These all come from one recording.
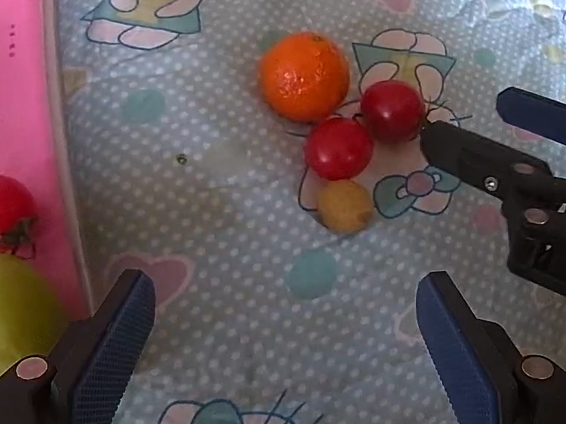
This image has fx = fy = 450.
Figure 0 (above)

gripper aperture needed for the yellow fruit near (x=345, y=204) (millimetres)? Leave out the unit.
24
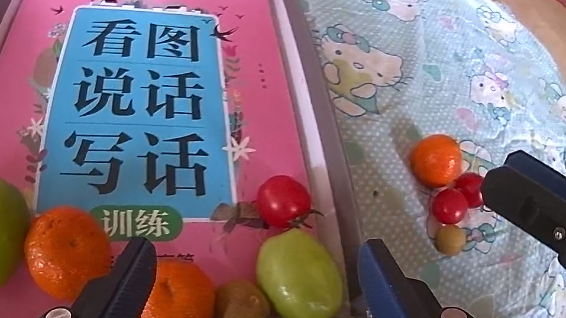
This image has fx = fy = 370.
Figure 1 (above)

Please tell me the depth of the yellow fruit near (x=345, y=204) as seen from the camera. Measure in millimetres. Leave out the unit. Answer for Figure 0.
190
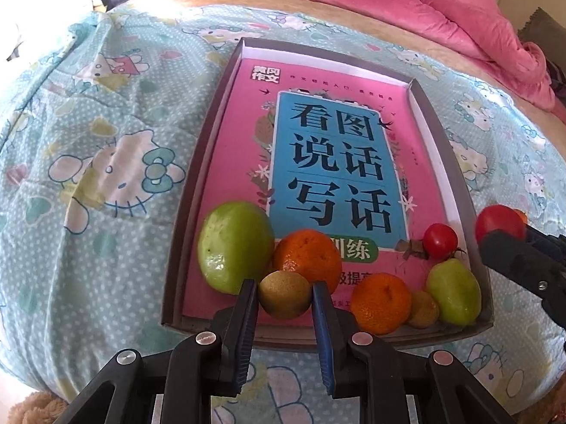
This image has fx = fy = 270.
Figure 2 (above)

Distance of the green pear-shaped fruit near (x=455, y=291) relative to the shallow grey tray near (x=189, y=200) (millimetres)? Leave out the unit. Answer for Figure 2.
183
